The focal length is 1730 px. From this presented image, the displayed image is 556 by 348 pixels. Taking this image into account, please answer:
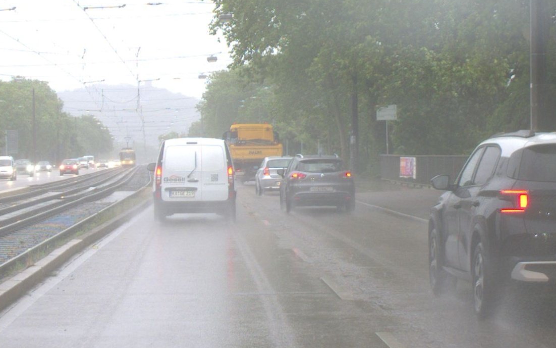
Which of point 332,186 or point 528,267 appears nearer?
point 528,267

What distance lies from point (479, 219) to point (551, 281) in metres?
0.74

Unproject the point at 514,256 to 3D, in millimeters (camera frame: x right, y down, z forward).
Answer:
(1887, 654, 13862)

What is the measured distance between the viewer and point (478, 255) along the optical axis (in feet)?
45.8

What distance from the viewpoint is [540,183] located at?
1384 cm

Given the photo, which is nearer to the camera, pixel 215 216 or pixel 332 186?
pixel 215 216

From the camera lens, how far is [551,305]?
1389 cm

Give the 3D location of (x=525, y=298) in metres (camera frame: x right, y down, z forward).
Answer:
(1.98, 0.99, 13.86)

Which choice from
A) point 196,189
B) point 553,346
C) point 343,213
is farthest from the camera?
point 343,213

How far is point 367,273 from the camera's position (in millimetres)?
21051

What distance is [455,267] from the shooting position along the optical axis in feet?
45.6

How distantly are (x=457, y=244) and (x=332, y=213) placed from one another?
25273 mm

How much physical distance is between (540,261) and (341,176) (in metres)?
28.4

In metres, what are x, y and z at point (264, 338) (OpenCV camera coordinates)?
(-0.11, 1.30, 13.75)

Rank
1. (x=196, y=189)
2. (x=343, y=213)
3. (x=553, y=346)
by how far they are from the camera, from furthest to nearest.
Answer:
(x=343, y=213), (x=196, y=189), (x=553, y=346)

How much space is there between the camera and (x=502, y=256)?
14.0m

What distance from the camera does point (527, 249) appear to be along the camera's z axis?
1372 cm

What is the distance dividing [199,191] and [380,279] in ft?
51.6

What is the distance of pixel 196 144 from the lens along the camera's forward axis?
117 ft

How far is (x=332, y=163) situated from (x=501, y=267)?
28.7 m

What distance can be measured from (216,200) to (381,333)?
69.5 ft

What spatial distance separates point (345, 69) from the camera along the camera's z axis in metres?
80.1

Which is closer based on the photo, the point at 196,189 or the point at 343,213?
the point at 196,189
